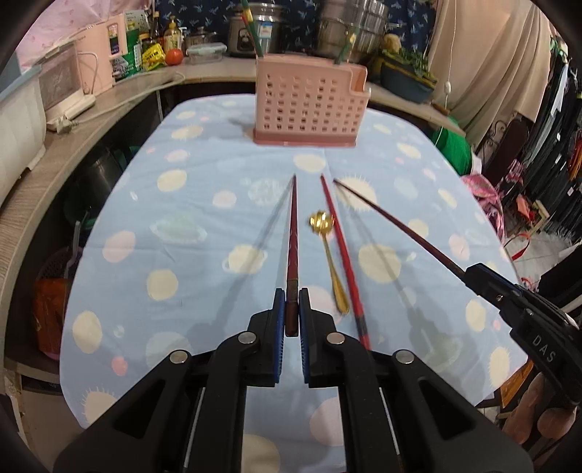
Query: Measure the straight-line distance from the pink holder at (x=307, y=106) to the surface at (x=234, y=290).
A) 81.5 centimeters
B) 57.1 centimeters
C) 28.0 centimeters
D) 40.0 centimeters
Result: C)
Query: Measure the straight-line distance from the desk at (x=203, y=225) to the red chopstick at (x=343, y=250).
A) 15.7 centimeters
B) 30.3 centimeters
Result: A)
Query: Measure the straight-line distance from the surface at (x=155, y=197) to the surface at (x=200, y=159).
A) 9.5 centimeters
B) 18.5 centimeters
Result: A)
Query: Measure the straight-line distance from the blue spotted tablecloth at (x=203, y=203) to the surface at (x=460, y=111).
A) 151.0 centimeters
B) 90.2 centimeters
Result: A)
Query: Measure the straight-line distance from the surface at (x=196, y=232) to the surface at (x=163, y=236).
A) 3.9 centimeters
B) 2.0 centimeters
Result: A)
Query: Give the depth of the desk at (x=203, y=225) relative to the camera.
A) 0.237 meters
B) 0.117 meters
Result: A)
